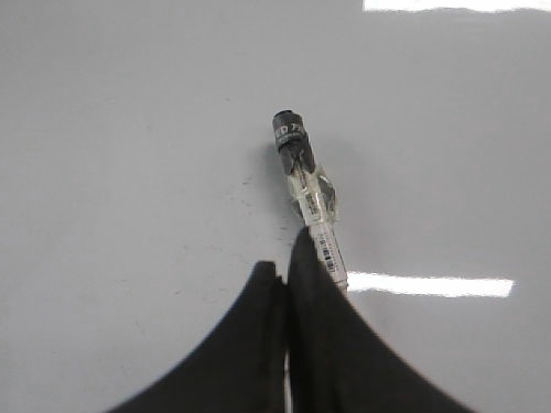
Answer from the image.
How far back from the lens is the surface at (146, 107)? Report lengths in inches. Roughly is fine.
About 15 in from the camera.

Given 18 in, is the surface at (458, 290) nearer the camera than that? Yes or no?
Yes

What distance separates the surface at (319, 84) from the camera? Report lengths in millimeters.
Estimated at 370 mm.

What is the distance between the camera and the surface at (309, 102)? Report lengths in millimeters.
About 367 mm.

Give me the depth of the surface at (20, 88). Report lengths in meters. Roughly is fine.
Somewhere near 0.37 m.

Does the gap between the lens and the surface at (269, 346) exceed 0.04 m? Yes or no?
Yes

